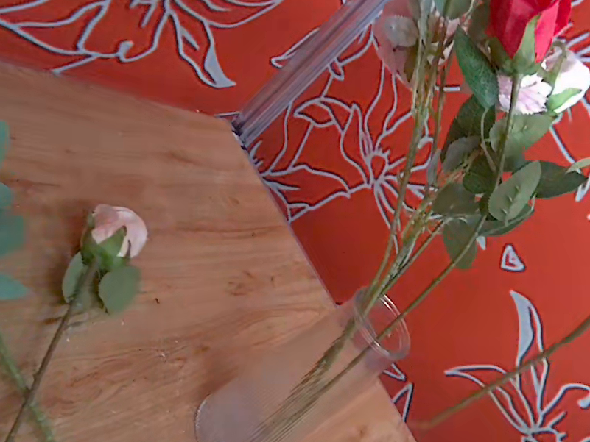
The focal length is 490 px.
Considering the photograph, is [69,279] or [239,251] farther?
[239,251]

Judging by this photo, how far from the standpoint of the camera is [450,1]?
367mm

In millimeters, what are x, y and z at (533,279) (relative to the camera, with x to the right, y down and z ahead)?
(350, 79, 667)

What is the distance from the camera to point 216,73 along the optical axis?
823 millimetres

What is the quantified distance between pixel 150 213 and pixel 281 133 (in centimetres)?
35.2

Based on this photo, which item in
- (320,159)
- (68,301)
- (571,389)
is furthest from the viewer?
(320,159)

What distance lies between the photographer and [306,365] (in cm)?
43.0

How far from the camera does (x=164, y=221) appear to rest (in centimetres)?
64.0

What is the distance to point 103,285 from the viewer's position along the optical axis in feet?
1.634

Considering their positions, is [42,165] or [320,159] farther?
[320,159]

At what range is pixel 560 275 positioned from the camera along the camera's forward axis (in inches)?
25.34

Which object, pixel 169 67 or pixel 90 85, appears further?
pixel 169 67

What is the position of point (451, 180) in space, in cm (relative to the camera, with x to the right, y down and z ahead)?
(12.6, -3.1, 38.4)

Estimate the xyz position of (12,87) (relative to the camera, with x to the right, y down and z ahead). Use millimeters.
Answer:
(-265, -119, 612)

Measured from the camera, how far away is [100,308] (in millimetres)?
510

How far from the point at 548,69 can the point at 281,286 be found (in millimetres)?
446

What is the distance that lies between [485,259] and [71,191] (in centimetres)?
51.9

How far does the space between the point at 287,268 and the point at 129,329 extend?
27.3 cm

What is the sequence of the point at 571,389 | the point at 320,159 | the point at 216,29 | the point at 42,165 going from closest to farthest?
the point at 42,165 < the point at 571,389 < the point at 216,29 < the point at 320,159

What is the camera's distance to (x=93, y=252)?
505mm

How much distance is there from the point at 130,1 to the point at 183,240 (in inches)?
10.27

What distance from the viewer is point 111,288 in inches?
19.84

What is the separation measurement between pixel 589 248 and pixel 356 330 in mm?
425
